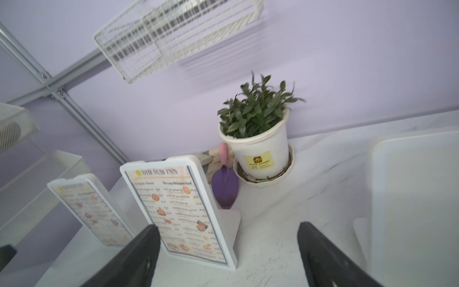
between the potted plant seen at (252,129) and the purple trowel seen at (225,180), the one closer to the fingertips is the potted plant.
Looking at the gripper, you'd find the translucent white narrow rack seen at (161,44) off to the left in this shot.
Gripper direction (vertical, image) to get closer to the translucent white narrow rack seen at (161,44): up.
